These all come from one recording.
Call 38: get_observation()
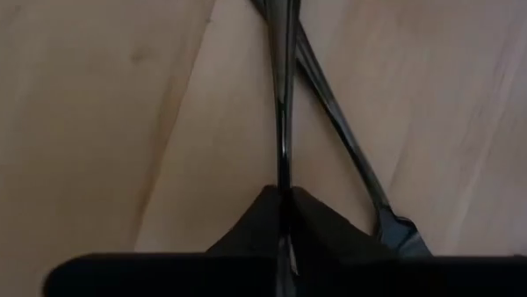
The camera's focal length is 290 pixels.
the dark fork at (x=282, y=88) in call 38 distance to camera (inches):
4.1
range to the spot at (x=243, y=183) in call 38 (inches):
4.1
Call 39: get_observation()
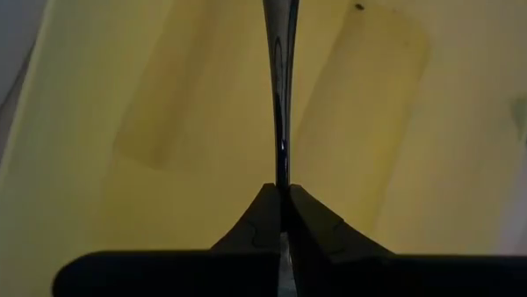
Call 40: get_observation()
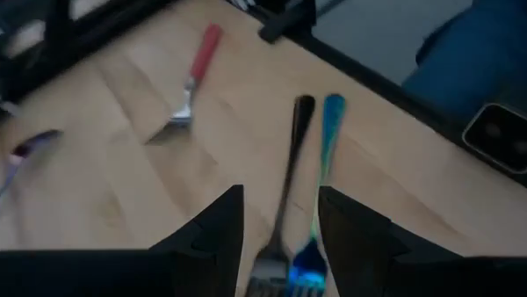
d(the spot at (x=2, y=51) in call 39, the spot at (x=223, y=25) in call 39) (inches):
4.5
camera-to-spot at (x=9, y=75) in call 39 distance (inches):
5.8
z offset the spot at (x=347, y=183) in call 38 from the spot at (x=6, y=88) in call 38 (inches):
1.3
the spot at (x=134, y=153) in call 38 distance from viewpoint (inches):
3.7
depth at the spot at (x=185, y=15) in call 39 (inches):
6.3
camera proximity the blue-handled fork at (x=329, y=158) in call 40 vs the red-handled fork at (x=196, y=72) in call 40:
blue-handled fork
